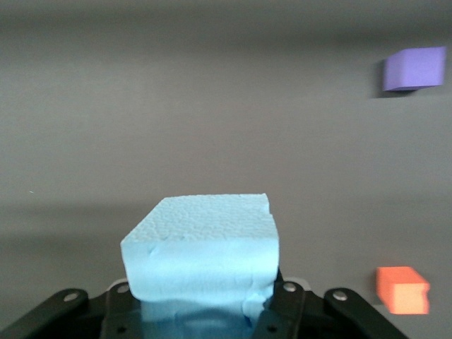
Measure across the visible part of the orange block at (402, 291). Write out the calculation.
Actual size ≈ 8.8 cm
Endpoints: (402, 266), (402, 313)
Apparent size = 313 - 266 = 47 px
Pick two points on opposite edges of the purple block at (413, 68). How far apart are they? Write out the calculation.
Actual size ≈ 6.3 cm
Endpoints: (413, 49), (415, 89)
Apparent size = √((415 - 413)² + (89 - 49)²) = 40 px
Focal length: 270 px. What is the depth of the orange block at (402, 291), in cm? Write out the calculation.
Depth = focal length × actual size / apparent size = 270 × 8.8 / 47 = 50.6 cm
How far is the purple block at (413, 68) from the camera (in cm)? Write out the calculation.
Depth = focal length × actual size / apparent size = 270 × 6.3 / 40 = 42.5 cm
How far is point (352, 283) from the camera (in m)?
0.573
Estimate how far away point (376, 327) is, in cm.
9.0
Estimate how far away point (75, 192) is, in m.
0.596
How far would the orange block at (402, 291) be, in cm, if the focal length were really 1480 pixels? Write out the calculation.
Depth = focal length × actual size / apparent size = 1480 × 8.8 / 47 = 277.1 cm
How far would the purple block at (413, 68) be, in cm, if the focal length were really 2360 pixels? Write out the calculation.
Depth = focal length × actual size / apparent size = 2360 × 6.3 / 40 = 371.7 cm
